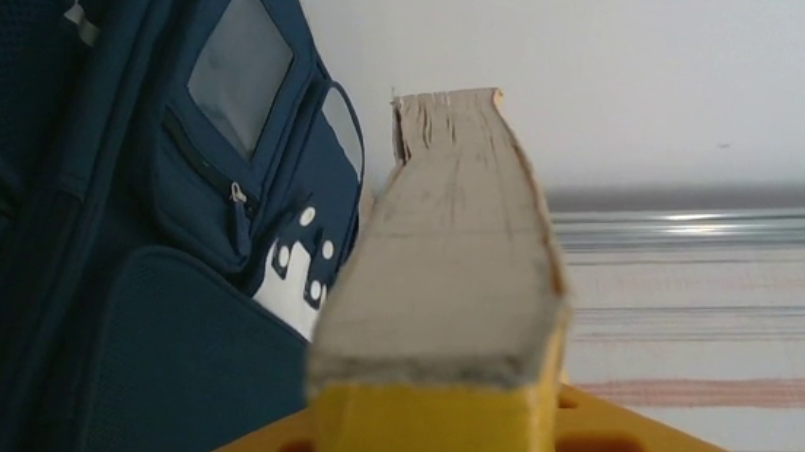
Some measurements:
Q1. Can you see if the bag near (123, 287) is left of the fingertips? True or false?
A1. true

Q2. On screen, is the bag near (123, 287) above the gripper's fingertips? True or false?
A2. true

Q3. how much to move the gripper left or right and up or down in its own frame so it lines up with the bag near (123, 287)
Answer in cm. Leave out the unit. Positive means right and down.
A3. [-12.7, 5.5]

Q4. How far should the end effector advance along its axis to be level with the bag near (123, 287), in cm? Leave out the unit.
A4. 10.8

